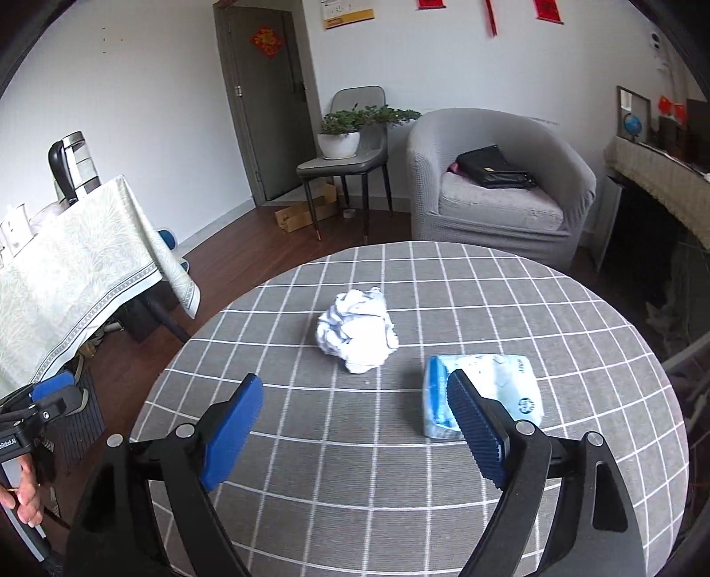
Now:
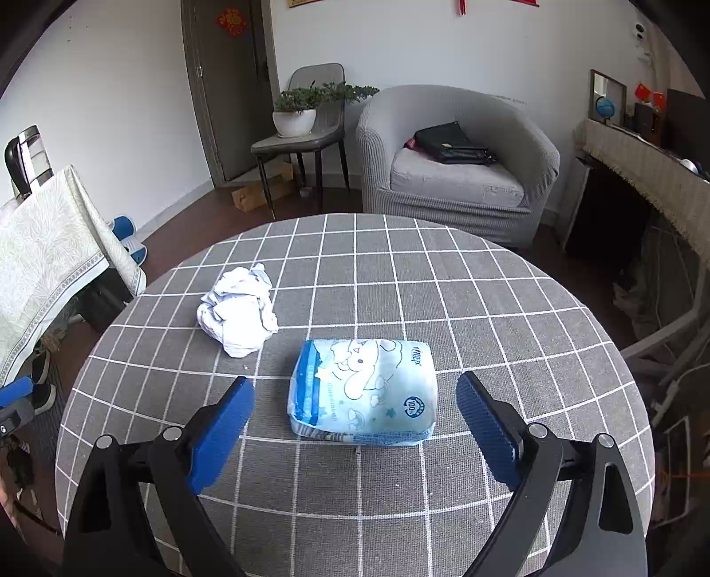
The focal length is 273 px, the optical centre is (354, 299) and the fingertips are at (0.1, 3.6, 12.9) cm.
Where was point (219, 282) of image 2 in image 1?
[337, 303]
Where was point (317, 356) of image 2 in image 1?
[445, 369]
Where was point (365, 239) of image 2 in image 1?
[451, 267]
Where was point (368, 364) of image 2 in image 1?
[486, 374]
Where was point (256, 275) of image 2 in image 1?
[371, 297]
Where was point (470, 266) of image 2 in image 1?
[542, 292]
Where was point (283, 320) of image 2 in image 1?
[399, 339]
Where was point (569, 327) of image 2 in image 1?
[620, 342]
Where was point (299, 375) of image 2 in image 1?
[431, 386]
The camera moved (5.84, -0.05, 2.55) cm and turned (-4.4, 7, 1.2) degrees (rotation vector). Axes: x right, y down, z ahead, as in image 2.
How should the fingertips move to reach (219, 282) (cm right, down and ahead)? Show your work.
In image 1: (337, 303)
Lens distortion: too large to triangulate
Depth by eye ≈ 17.4 cm
Right of the camera ≈ -9.4 cm
Down from the camera ≈ -1.2 cm
Offset = (right, down, depth) − fingertips = (-9.4, -1.2, 17.4) − (0.1, 3.6, 12.9) = (-9.5, -4.8, 4.5) cm
If I closed now, would that point be between the fingertips? no
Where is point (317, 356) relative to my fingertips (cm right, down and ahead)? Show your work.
In image 1: (445, 369)
Lens distortion: too large to triangulate
Depth by eye ≈ 14.7 cm
Right of the camera = (x − centre x) × depth ÷ focal length = (317 − 354) × 14.7 ÷ 273 = -2.0 cm
Down from the camera = (y − centre y) × depth ÷ focal length = (356 − 299) × 14.7 ÷ 273 = 3.1 cm
Offset = (right, down, depth) − fingertips = (-2.0, 3.1, 14.7) − (0.1, 3.6, 12.9) = (-2.1, -0.5, 1.8) cm
If I closed now, would that point be between the fingertips? no
